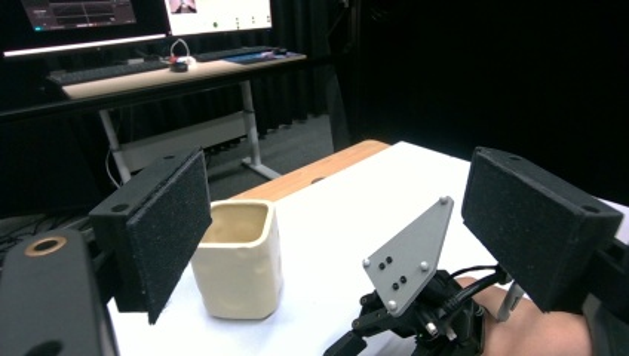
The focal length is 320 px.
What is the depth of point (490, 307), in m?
0.227
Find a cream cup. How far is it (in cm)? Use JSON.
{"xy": [239, 260], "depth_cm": 29.9}
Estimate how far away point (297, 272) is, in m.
0.413
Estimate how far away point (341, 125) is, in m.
1.724
